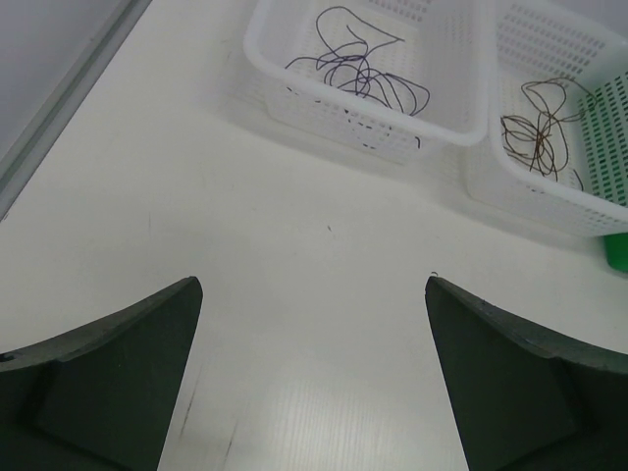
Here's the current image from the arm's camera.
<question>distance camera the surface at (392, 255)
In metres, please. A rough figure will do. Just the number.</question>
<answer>0.43</answer>
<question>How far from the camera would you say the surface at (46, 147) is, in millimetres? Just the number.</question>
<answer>380</answer>
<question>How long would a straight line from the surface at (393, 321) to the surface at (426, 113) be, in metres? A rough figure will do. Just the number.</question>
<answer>0.29</answer>
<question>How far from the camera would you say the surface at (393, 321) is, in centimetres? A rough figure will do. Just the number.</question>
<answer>40</answer>
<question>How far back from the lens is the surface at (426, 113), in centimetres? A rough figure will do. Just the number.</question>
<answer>51</answer>
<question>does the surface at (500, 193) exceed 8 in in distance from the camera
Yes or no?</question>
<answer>Yes</answer>
